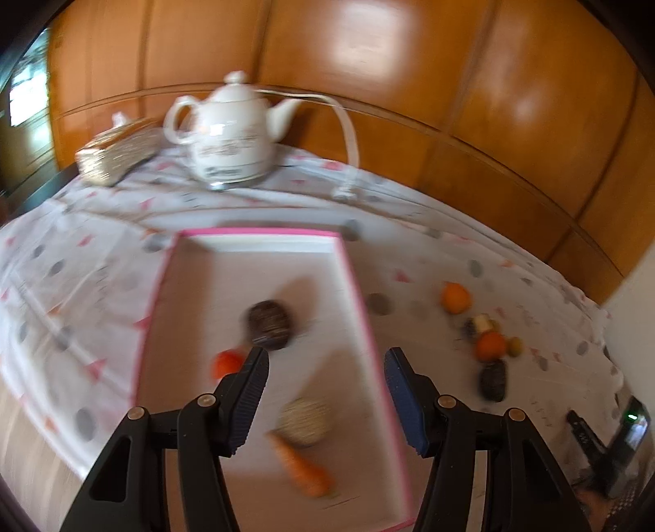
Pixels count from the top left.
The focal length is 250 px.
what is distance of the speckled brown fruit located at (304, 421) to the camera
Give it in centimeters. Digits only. 15.0
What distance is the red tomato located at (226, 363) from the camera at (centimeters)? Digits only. 16.8
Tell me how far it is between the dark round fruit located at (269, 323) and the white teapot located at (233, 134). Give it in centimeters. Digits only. 28.6
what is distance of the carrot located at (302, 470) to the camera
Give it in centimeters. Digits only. 13.4
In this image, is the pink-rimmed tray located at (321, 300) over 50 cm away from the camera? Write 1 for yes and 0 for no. 0
